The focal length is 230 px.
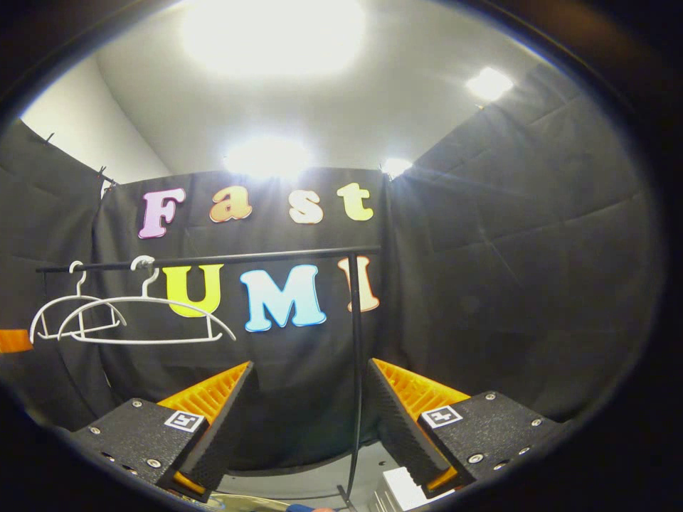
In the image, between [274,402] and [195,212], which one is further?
[195,212]

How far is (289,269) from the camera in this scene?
3.261ft

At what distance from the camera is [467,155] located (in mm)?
753

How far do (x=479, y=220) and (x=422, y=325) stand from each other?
584mm

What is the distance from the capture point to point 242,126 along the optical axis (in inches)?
79.87

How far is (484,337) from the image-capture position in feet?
2.12

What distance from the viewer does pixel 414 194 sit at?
114.3cm

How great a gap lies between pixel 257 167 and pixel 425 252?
1.06 metres

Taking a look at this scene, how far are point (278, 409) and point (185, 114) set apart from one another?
3.06 meters

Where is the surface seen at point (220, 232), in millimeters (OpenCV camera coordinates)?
(-569, -129, 962)

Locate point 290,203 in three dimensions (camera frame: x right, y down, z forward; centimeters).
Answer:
(-26.0, -31.2, 114.0)

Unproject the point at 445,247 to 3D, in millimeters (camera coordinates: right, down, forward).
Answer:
(457, -42, 919)

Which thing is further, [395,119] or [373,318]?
[395,119]

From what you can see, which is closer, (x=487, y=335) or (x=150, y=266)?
(x=150, y=266)

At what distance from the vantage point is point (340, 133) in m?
2.32

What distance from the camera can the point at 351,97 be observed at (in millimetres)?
1760

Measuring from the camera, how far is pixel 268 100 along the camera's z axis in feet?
5.62

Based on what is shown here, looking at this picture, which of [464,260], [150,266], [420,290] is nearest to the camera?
[150,266]

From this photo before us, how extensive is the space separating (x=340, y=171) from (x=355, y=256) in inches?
42.46

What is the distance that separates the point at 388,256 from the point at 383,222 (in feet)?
0.77

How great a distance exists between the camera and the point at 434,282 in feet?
3.15

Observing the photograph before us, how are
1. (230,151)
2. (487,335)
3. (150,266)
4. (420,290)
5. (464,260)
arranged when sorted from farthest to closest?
(230,151)
(420,290)
(464,260)
(487,335)
(150,266)

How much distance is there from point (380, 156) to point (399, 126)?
24.90 inches
